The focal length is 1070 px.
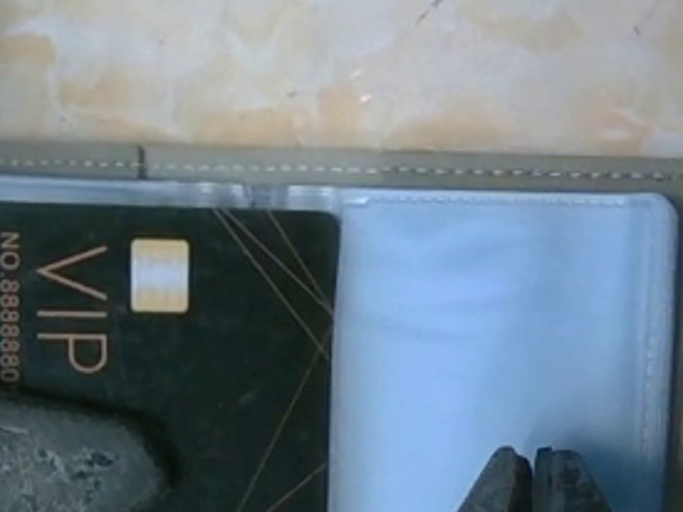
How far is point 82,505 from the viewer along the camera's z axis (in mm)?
168

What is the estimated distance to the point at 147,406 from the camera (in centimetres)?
17.7

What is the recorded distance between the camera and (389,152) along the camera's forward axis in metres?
0.17

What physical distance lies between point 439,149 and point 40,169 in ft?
0.25

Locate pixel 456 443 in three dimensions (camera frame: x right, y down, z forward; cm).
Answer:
(1.7, 2.8, 15.7)

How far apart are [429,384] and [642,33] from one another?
0.198 feet

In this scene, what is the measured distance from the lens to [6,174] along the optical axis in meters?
0.20

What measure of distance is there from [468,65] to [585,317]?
1.73 inches

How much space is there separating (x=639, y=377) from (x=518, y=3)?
6.0 cm

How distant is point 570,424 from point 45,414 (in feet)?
0.25

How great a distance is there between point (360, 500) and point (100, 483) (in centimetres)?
3.8

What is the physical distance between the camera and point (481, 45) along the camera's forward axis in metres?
0.17

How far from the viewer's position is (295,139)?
0.18 m

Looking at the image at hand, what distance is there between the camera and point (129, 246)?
0.590 feet

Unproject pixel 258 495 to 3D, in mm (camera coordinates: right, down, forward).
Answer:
(-12, 37, 170)

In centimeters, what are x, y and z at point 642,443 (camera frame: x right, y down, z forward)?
(4.2, 2.6, 14.4)

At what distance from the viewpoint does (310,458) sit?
168 millimetres

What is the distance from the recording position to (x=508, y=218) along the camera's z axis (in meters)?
0.16
